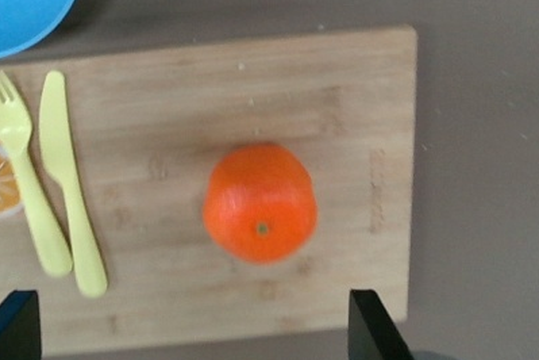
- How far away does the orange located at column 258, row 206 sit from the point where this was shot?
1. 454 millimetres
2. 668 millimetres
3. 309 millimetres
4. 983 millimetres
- 3.
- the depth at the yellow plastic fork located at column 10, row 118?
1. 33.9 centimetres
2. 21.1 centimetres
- 1.
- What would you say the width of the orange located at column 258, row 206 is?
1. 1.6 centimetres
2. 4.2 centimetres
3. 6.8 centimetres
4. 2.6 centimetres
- 3.
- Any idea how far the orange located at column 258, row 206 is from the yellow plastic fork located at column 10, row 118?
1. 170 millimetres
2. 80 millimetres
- 1.
